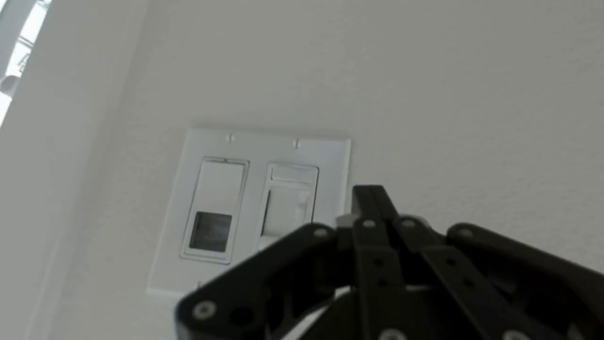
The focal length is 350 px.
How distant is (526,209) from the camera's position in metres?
0.204

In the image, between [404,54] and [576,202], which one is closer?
[576,202]

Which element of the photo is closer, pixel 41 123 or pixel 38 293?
pixel 38 293

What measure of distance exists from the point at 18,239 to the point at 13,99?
0.110 meters

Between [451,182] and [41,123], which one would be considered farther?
[41,123]

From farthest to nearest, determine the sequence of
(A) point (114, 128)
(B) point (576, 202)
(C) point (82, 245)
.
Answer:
(A) point (114, 128)
(C) point (82, 245)
(B) point (576, 202)

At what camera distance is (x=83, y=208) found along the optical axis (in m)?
0.238

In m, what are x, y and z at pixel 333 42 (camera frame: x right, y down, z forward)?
(0.021, -0.095, 0.256)

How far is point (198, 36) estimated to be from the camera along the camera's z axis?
0.891ft

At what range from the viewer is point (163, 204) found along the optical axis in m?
0.233

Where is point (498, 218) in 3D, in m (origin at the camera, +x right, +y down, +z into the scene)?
(0.114, 0.028, 0.205)

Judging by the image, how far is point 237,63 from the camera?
0.260 meters

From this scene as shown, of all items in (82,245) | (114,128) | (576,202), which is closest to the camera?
(576,202)

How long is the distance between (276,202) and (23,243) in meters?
0.172

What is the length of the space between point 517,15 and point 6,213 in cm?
38.1

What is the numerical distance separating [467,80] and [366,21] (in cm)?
8.5

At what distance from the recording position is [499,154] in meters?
0.216

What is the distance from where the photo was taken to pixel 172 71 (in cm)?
26.5

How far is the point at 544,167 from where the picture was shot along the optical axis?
0.690 feet

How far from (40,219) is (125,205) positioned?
0.057m

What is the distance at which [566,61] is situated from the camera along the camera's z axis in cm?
23.0

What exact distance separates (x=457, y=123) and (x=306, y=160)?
0.101 metres

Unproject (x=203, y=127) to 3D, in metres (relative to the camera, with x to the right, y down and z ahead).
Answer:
(-0.072, -0.031, 0.247)
